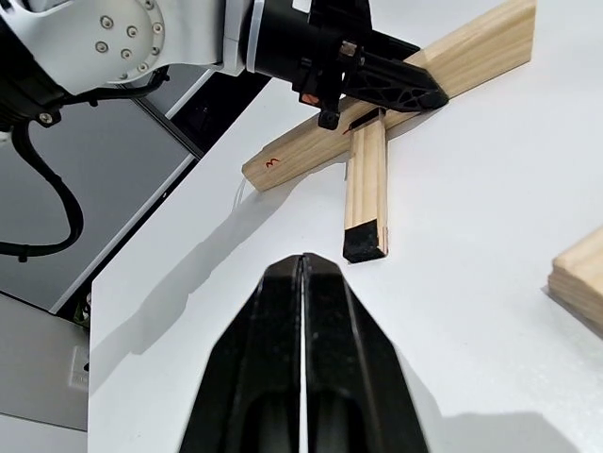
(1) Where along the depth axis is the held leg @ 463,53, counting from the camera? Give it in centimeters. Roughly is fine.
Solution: 19cm
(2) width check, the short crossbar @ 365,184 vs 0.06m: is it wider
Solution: no
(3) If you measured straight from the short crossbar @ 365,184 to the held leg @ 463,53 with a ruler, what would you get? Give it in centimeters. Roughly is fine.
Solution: 11cm
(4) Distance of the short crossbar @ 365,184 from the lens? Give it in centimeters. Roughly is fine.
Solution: 20cm
